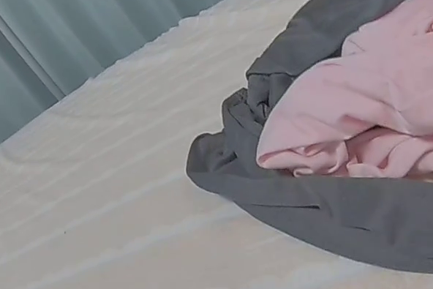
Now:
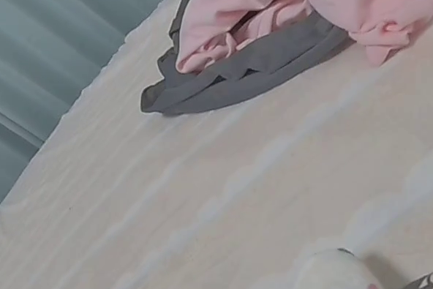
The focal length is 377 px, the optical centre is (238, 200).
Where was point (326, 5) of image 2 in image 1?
out of view
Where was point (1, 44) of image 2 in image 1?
out of view
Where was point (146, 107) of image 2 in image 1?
[195, 168]
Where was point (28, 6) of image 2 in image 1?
out of view
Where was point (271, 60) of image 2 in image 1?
[403, 232]
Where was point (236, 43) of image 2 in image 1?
[348, 159]
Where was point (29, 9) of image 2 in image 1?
out of view
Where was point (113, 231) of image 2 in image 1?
out of view
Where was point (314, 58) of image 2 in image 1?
out of view
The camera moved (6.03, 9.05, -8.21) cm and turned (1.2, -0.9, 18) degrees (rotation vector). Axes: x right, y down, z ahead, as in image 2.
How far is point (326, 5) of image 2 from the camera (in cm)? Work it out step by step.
Match in image 1: out of view, so can't triangulate
Depth ~ 20.3 cm
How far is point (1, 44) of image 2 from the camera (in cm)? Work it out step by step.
Match in image 1: out of view, so can't triangulate
Depth ~ 126.7 cm
